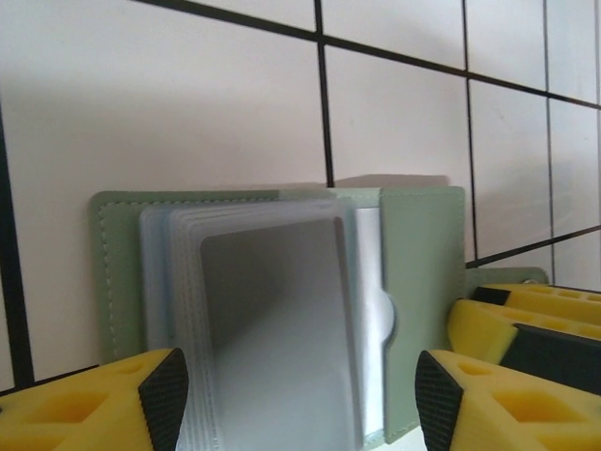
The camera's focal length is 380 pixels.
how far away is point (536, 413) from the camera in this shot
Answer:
7.1 cm
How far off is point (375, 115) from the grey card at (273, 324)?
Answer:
9.5 cm
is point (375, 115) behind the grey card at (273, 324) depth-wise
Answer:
yes
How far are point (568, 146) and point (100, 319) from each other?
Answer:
32.1 cm
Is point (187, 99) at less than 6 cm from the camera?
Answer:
no
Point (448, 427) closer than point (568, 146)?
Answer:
yes
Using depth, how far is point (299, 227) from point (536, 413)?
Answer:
7.8 cm
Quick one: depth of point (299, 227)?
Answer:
12.4 cm
